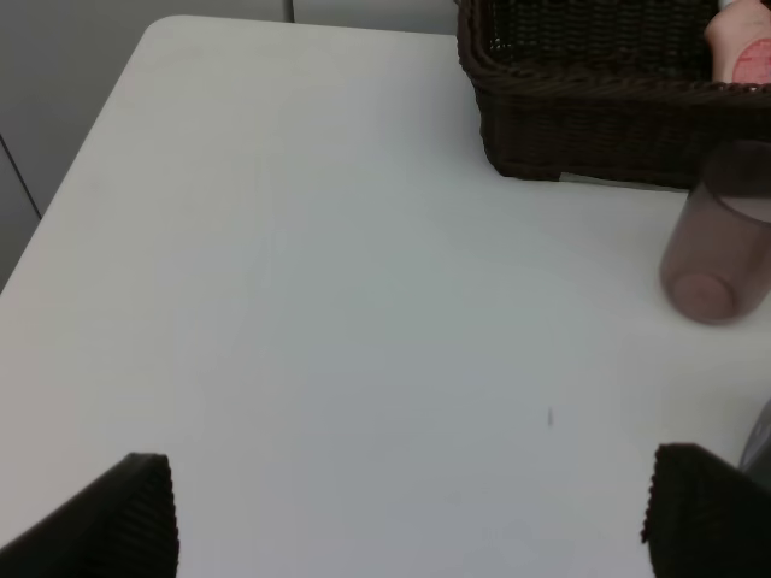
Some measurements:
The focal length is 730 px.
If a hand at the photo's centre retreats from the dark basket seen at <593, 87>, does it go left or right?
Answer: Left
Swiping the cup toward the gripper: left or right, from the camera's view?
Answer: Left
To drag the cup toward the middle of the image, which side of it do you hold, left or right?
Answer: Left
